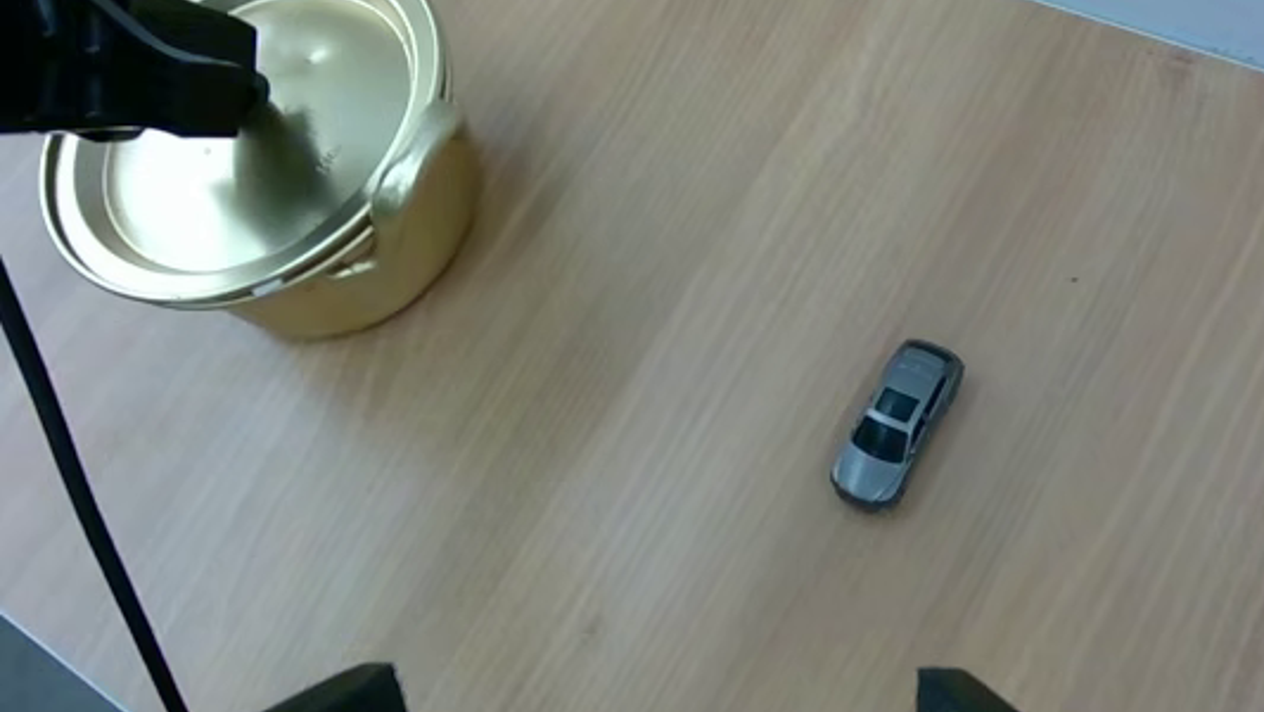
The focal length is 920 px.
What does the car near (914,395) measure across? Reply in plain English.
Something like 2.4 centimeters.
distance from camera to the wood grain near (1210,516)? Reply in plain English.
The camera is 31.9 centimeters from the wood grain near (1210,516).
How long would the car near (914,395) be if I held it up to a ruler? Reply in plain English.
Roughly 6.6 centimeters at its longest.
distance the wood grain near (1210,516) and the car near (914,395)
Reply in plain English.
Roughly 11.1 centimeters in a straight line.
